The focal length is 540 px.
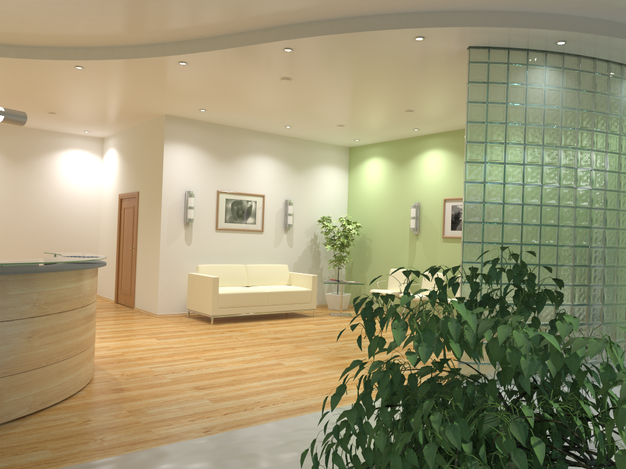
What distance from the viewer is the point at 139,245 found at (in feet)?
31.7

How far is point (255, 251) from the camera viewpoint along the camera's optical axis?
1006cm

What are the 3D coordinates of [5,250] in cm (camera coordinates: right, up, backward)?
(-587, -30, -1034)

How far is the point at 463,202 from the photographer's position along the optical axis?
5.44 metres

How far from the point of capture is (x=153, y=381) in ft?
16.5

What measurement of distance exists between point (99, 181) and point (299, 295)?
205 inches

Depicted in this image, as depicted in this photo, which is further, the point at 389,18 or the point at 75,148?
the point at 75,148

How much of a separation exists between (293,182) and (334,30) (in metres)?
5.50

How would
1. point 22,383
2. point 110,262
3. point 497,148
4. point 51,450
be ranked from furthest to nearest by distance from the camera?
point 110,262 > point 497,148 > point 22,383 > point 51,450

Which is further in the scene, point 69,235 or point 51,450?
point 69,235

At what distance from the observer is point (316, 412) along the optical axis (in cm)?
431

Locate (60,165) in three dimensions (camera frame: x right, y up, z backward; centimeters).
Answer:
(-509, 139, -1094)

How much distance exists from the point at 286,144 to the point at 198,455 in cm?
775

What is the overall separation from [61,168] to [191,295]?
172 inches

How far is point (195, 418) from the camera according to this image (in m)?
4.08

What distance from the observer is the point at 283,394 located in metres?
4.77

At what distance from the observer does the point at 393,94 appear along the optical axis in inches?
286

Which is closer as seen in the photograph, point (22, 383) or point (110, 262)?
point (22, 383)

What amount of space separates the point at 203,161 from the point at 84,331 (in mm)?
5152

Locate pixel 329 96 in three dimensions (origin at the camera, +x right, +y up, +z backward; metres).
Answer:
(0.22, 1.90, -7.47)

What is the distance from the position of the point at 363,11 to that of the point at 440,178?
502 centimetres

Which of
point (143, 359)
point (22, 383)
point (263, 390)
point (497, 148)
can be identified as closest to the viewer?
point (22, 383)

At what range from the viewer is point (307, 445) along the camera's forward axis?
3614mm
